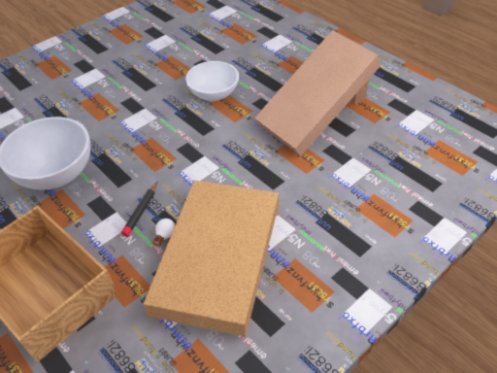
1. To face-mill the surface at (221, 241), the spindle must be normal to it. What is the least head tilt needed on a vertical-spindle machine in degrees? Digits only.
0
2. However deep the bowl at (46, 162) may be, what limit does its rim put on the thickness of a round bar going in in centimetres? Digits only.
13.9
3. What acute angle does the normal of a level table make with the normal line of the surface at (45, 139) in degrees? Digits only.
58
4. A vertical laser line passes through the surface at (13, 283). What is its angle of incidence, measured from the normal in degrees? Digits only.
0
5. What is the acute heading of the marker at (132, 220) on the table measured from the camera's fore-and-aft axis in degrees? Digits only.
21
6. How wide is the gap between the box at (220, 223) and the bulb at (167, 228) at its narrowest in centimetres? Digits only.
0.5
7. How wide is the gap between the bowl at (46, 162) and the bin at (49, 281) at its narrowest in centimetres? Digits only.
5.3
